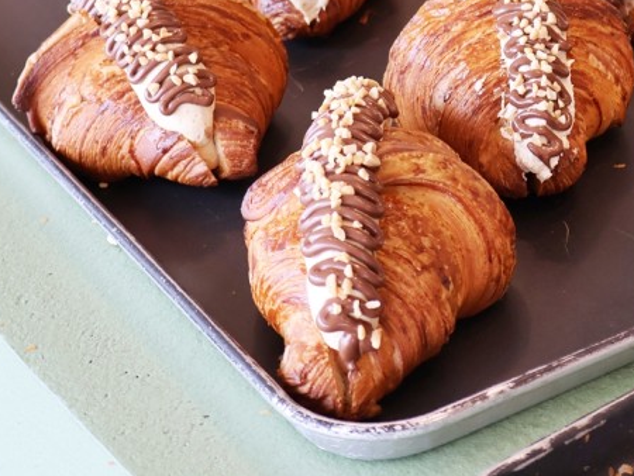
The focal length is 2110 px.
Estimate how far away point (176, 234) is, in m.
0.889
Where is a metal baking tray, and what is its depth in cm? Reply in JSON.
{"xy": [578, 244], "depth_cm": 87.5}
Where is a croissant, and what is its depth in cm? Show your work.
Pixel: (369, 249)
Endpoints: (344, 416), (389, 97)
Span in pixels = sqrt((389 - 344)**2 + (416 - 97)**2) = 322 px
Physical span ~ 12.2 cm
Distance from the camera = focal length * physical span / span in pixels = 2110 * 12.2 / 322 = 79.9 cm
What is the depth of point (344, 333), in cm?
77.6
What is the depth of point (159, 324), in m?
0.855
